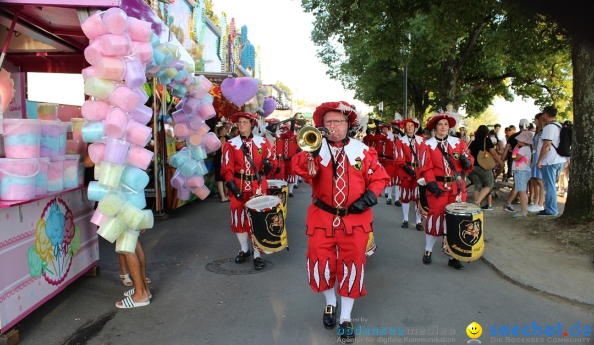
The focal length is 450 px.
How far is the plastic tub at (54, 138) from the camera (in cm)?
440.2
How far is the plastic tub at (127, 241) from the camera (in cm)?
441.0
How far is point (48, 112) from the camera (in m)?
5.070
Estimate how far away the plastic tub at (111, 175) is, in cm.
425.0
